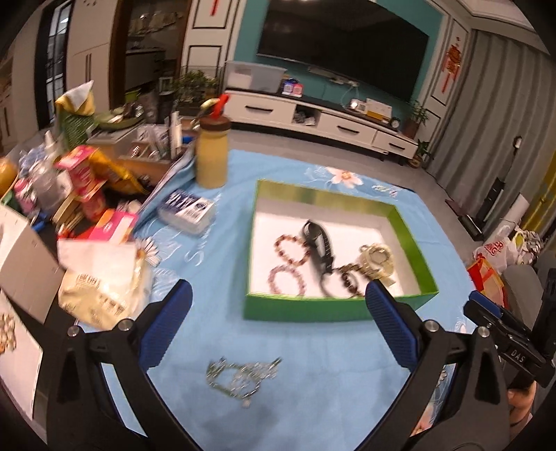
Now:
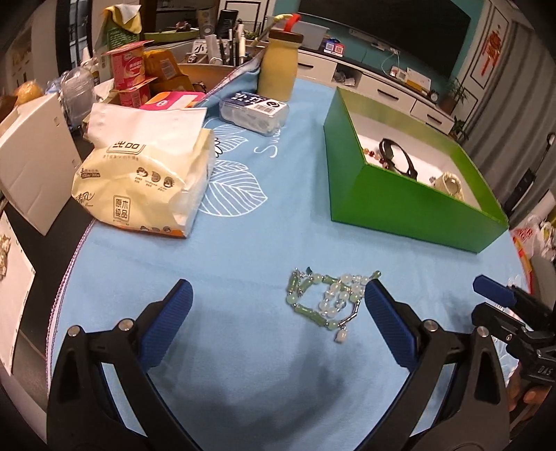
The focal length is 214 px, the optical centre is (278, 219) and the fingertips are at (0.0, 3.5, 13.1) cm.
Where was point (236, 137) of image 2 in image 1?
[171, 243]
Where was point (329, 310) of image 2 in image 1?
[236, 387]
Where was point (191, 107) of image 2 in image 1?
[127, 237]
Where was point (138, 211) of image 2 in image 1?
[106, 320]
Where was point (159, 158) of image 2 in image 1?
[111, 288]
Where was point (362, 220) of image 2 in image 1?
[267, 318]
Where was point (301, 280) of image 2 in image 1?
[215, 367]
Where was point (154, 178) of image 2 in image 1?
[111, 303]
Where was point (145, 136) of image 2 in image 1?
[98, 267]
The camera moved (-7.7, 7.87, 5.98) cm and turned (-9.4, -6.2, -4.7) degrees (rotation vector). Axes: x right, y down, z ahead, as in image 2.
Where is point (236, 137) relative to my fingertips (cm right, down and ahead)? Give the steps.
Match in image 1: (171, 243)
Lens distortion: too large to triangulate
Depth by eye: about 25.6 cm
Right of the camera: about -5.4 cm
Down from the camera: about -10.6 cm
From the fingertips = (right, down, depth) - fingertips = (-5.4, -10.6, 25.6) - (0.0, 3.5, 13.1) = (-5.4, -14.1, 12.5) cm
Is that point where the fingertips would close? no
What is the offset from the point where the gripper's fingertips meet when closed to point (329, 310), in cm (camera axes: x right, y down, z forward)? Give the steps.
Match in image 1: (236, 387)
Lens distortion: too large to triangulate
Depth by eye: about 15.1 cm
Right of the camera: about 4.0 cm
Down from the camera: about 7.0 cm
From the fingertips = (right, down, depth) - fingertips = (4.0, 7.0, 15.1) - (0.0, 3.5, 13.1) = (4.0, 3.5, 2.0) cm
Is that point where the fingertips would close? no
